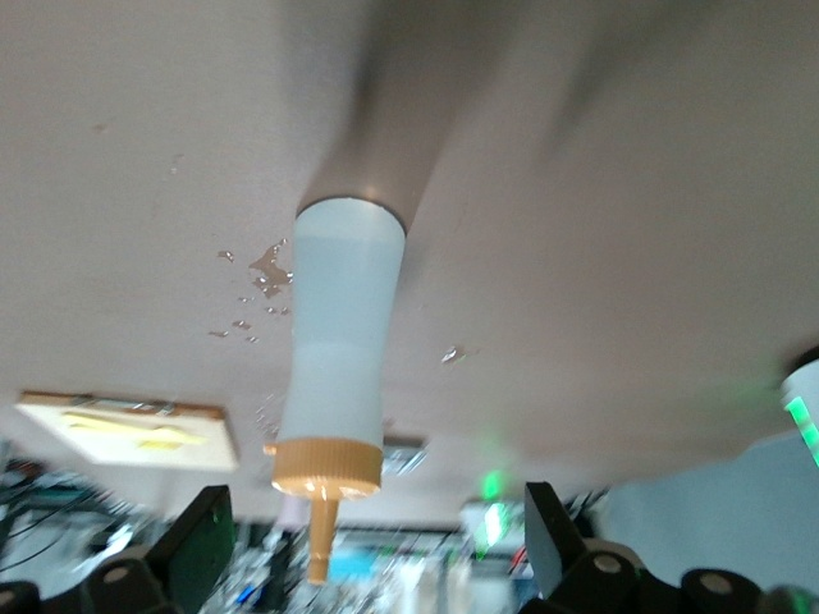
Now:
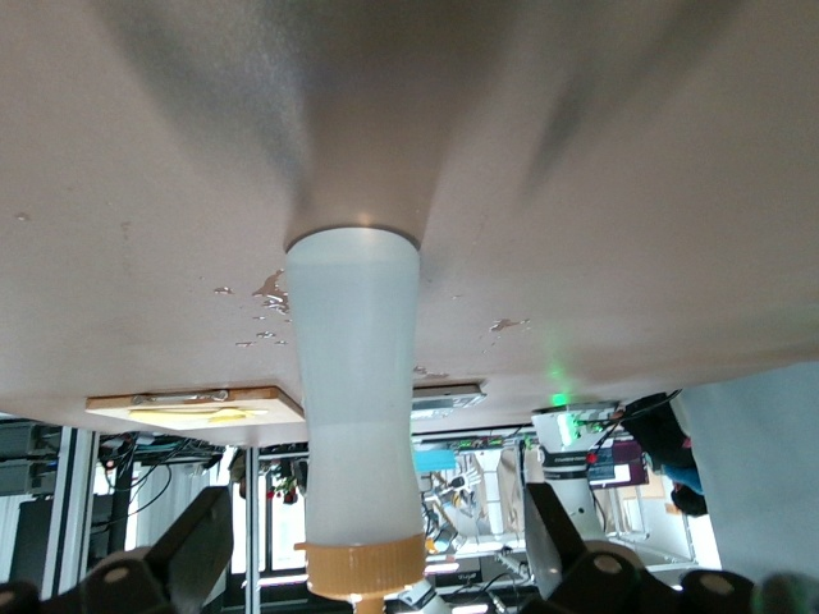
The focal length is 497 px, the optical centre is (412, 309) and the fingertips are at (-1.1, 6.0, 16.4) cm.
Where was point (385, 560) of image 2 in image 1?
[346, 459]
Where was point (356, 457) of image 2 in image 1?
[336, 369]
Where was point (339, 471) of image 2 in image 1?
[320, 379]
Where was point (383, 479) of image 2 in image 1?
[356, 392]
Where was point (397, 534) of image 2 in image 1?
[361, 437]
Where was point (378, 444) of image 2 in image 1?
[355, 364]
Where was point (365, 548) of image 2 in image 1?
[332, 440]
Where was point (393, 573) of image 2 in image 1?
[352, 470]
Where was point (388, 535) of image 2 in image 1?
[354, 435]
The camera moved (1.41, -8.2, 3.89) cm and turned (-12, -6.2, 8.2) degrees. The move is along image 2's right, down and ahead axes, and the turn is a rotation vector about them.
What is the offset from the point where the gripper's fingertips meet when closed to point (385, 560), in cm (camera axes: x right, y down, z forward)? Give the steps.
Match in image 1: (346, 459)
Lens distortion: small
Corrected for the turn = (346, 459) rotated by (12, 6.2, -8.2) degrees = (415, 354)
Shift in y = 354 − 560 = -206 px
Pixels from centre = 354 − 309 = 45 px
Depth = (focal length × move down − pixels from centre × move ahead) / shift = (497 × (-8.2) − 45 × 3.89) / (-206) = (-4075.4 − 175.05) / (-206) = -4250.45 / (-206) = 20.6 cm
Right of the camera = (x − centre x) × depth / focal length = (385 − 412) × 20.6 / 497 = -1.1 cm
Down from the camera = (y − centre y) × depth / focal length = (560 − 309) × 20.6 / 497 = 10.4 cm
From the fingertips = (right, down, depth) − fingertips = (-1.1, 10.4, 20.6) − (-1.1, 6.0, 16.4) = (0.0, 4.4, 4.2) cm
Between the fingers? no
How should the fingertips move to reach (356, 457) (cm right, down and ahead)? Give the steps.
Match in image 1: (336, 369)
Lens distortion: small
Corrected for the turn = (336, 369) rotated by (12, 6.2, -8.2) degrees = (392, 271)
Shift in y = 271 − 457 = -186 px
Pixels from centre = 271 − 309 = -38 px
Depth = (focal length × move down − pixels from centre × move ahead) / shift = (497 × (-8.2) − (-38) × 3.89) / (-186) = (-4075.4 − (-147.82)) / (-186) = -3927.58 / (-186) = 21.1 cm
Right of the camera = (x − centre x) × depth / focal length = (356 − 412) × 21.1 / 497 = -2.4 cm
Down from the camera = (y − centre y) × depth / focal length = (457 − 309) × 21.1 / 497 = 6.3 cm
From the fingertips = (right, down, depth) − fingertips = (-2.4, 6.3, 21.1) − (-1.1, 6.0, 16.4) = (-1.3, 0.3, 4.7) cm
Between the fingers? no
